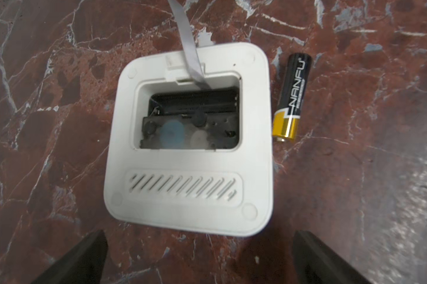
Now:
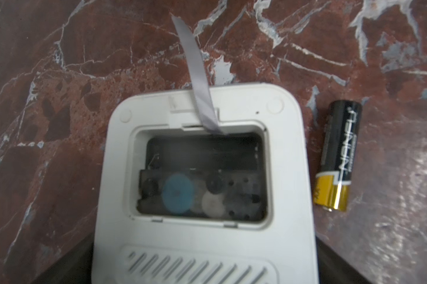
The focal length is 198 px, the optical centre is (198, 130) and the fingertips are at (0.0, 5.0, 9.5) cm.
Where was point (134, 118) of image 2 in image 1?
[139, 75]
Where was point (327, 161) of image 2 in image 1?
[281, 101]
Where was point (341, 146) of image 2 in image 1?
[291, 88]
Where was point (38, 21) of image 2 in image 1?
[54, 8]
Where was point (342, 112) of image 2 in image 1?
[295, 62]
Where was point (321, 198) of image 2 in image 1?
[276, 130]
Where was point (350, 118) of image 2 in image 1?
[300, 66]
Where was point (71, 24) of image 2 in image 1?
[81, 8]
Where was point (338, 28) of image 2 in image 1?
out of view
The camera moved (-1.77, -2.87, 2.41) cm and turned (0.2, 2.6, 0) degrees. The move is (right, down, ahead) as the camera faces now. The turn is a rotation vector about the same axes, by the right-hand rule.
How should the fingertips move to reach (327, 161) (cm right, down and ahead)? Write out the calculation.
In image 1: (281, 101)
Lens distortion: small, but non-square pixels can throw off triangulation
Depth by eye ~ 9.3 cm
Right of the camera = (x - centre x) * depth / focal length = (327 - 198) * 9.3 / 198 = 6.1 cm
Down from the camera = (y - centre y) * depth / focal length = (161 - 130) * 9.3 / 198 = 1.5 cm
Offset = (right, down, depth) - fingertips = (6.1, 1.5, 9.3) - (0.0, 5.0, 9.5) = (6.1, -3.5, -0.2) cm
Would the fingertips close on that exact spot? no
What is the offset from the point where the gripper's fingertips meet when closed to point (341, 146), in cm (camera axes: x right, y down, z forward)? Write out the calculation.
In image 1: (291, 88)
Lens distortion: small
Corrected for the turn = (291, 88) rotated by (-0.2, -2.6, 0) degrees = (280, 90)
Shift in x = 280 - 341 = -61 px
Pixels from centre = 280 - 198 = 82 px
Depth = (focal length * move right - pixels from centre * move ahead) / shift = (198 * (-1.77) - 82 * 2.41) / (-61) = (-350.46 - 197.62) / (-61) = -548.08 / (-61) = 9.0 cm
Right of the camera = (x - centre x) * depth / focal length = (341 - 198) * 9.0 / 198 = 6.5 cm
Down from the camera = (y - centre y) * depth / focal length = (146 - 130) * 9.0 / 198 = 0.7 cm
Offset = (right, down, depth) - fingertips = (6.5, 0.7, 9.0) - (0.0, 5.0, 9.5) = (6.5, -4.3, -0.5) cm
Would the fingertips close on that exact spot? no
